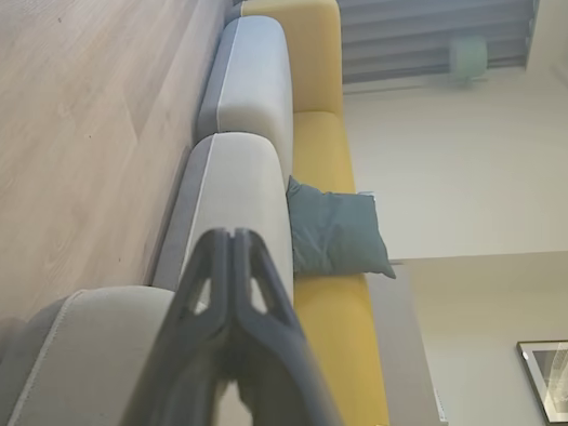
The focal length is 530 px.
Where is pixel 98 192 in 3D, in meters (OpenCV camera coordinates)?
(-0.415, -0.044, 1.158)

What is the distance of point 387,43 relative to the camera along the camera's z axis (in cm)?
383.0

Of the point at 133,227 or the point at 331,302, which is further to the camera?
the point at 331,302

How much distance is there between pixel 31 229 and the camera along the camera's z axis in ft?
2.886

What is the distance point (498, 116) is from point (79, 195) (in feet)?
10.068

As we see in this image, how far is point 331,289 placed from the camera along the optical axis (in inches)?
80.05

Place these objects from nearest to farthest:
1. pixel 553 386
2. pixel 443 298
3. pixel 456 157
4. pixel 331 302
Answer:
pixel 331 302
pixel 553 386
pixel 443 298
pixel 456 157

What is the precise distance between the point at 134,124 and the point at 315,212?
96.3cm

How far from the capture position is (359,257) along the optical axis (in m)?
2.104

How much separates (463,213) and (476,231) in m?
0.141

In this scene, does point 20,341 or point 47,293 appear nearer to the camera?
point 20,341

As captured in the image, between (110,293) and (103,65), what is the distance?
66.2cm

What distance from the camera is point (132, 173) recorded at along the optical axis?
54.03 inches

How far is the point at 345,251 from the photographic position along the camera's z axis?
6.886 ft

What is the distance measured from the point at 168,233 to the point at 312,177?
1175 millimetres

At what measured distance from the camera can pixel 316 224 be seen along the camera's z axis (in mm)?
2136

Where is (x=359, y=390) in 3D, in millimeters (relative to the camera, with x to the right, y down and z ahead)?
(233, 561, 1731)

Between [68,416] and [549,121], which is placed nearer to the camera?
[68,416]

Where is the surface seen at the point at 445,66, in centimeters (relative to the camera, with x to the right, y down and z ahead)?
(117.2, -107.7, 393.1)

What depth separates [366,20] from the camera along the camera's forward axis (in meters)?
3.715

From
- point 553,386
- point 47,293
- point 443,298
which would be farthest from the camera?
point 443,298

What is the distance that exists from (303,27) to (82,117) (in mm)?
2079

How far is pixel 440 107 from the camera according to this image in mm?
3632
